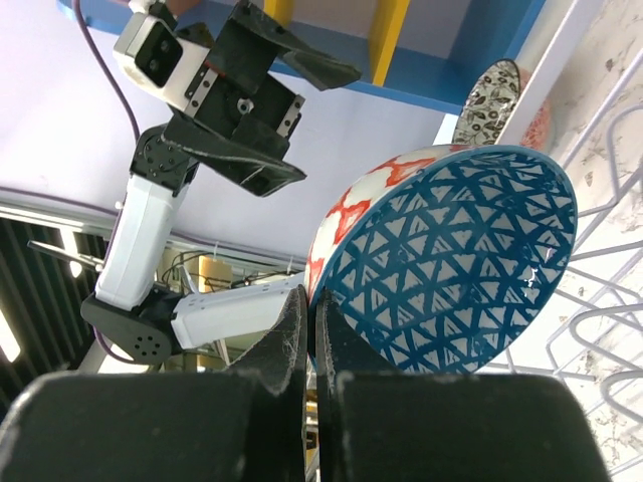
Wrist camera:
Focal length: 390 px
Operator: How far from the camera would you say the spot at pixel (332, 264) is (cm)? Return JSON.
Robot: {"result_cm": 12.2}
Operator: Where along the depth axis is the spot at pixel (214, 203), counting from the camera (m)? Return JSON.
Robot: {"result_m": 0.839}
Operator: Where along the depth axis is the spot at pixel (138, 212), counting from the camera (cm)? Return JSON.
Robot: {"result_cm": 44.8}
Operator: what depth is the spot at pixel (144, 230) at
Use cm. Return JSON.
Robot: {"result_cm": 45.9}
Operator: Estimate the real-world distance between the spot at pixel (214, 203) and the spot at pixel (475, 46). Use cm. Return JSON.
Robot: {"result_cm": 56.8}
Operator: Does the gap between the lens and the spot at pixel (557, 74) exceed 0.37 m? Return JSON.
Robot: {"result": false}
